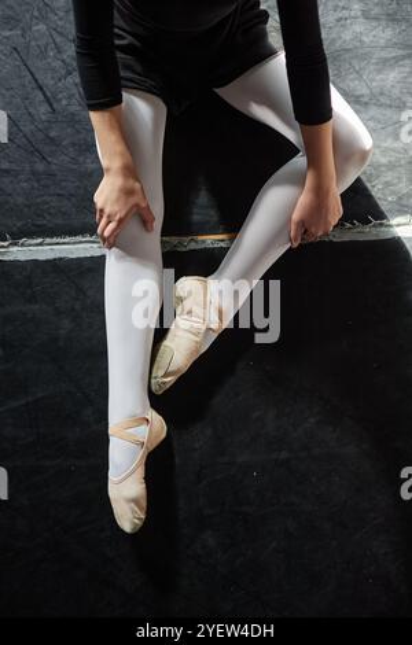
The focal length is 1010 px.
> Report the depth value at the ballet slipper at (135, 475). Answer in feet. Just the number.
5.8
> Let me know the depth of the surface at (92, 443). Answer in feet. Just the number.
6.1
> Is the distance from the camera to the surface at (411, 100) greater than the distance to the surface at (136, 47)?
yes
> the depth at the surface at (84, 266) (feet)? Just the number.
6.2
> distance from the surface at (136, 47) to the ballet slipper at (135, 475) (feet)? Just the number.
2.4
